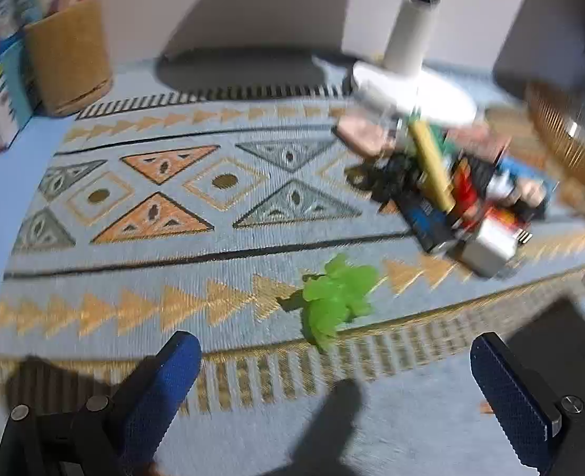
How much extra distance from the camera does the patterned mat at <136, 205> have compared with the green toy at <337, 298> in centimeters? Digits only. 4.4
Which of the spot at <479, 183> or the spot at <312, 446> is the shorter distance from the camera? spot at <312, 446>
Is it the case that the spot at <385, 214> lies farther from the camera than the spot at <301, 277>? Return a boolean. true
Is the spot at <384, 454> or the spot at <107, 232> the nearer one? spot at <384, 454>
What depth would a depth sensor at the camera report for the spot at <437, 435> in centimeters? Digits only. 13.0
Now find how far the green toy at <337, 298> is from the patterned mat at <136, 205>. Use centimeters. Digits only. 15.0
